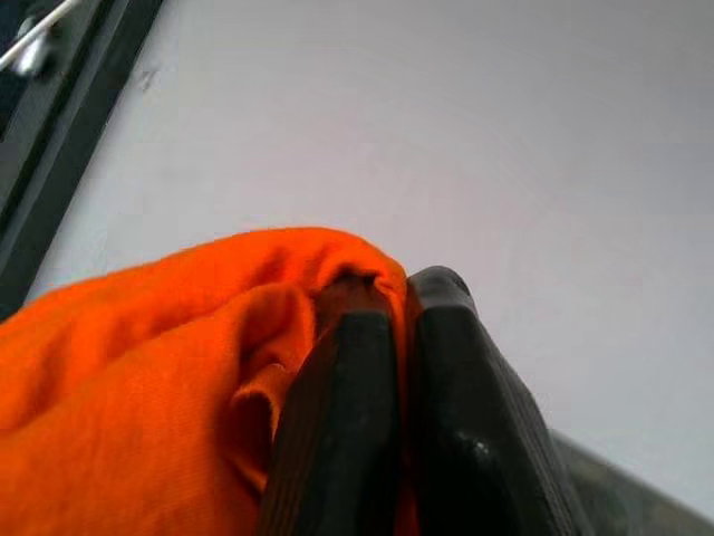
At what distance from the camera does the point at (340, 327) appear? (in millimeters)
approx. 67 millimeters
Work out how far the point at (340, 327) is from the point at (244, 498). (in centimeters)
approx. 2.9 centimeters
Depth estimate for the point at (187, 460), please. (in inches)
approx. 2.6 inches
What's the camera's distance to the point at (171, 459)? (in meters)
approx. 0.065 meters
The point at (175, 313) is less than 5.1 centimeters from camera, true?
no
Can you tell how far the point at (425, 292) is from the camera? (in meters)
approx. 0.079 meters
